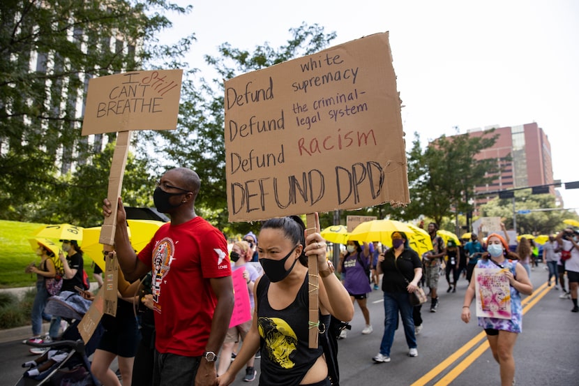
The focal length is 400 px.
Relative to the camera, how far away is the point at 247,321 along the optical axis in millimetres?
5359

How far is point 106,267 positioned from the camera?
9.29 ft

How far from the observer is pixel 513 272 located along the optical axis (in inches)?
178

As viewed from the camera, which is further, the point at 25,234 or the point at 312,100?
the point at 25,234

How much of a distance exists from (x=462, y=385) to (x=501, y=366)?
2.67 feet

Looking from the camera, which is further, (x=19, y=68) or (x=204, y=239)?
(x=19, y=68)

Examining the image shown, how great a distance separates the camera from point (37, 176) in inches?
372

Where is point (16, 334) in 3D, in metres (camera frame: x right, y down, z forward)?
(-5.07, 2.63, 7.35)

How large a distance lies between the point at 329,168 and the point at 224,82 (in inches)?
37.9

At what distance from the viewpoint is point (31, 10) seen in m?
7.92

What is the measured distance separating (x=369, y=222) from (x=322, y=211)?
18.8 feet

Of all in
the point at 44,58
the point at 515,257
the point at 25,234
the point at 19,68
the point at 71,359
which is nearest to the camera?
the point at 71,359

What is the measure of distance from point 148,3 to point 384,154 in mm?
9227

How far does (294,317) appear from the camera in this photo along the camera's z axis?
7.47 feet

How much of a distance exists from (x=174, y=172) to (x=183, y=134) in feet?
37.6

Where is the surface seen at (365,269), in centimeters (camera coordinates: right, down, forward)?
(149, 151, 779)

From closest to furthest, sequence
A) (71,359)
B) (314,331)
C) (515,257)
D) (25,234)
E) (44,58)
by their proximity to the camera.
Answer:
(314,331) < (71,359) < (515,257) < (44,58) < (25,234)

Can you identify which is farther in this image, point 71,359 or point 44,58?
point 44,58

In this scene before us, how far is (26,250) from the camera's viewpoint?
19000mm

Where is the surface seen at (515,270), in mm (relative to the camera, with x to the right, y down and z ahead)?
(2591, 886, 4535)

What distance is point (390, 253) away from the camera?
6.52 m

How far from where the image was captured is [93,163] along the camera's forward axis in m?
9.89

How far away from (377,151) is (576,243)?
9914 mm
